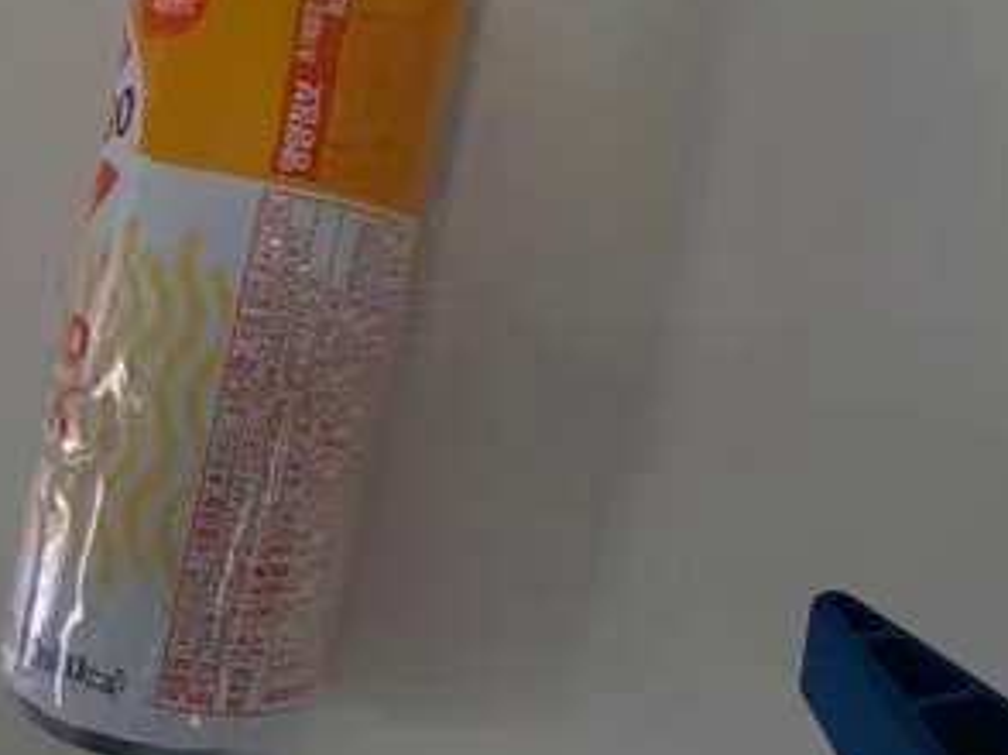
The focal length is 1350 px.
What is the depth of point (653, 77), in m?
0.226
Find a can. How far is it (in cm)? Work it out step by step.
Pixel: (245, 317)
Opposite edges: (73, 286), (399, 354)
Apparent size = √((399 - 73)² + (354 - 286)²) = 333 px
Real size ≈ 5.2 cm
Depth = focal length · real size / apparent size = 1350 · 5.2 / 333 = 21.1 cm
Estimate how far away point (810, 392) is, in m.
0.215
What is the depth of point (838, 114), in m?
0.216
